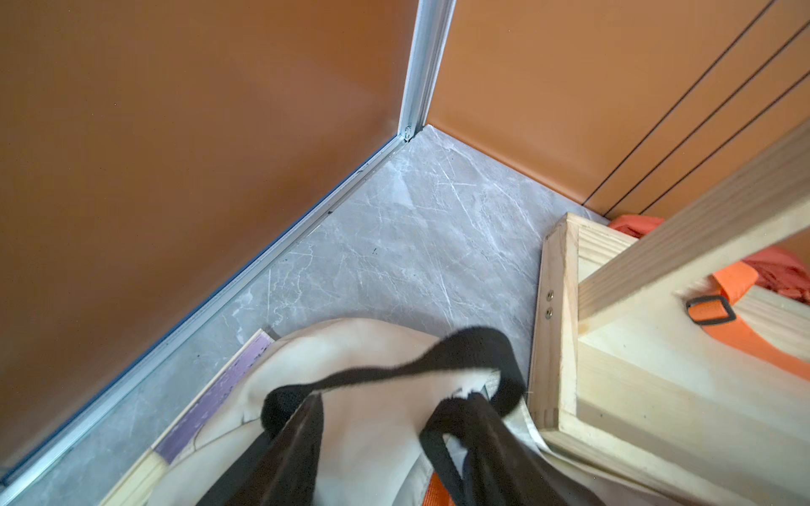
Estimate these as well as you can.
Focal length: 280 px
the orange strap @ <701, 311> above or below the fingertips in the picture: above
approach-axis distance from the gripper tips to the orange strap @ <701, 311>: 8.1 in
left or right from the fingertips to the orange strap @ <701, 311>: right
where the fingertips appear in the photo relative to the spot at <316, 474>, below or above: above
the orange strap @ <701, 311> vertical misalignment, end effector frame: 5.0 in down
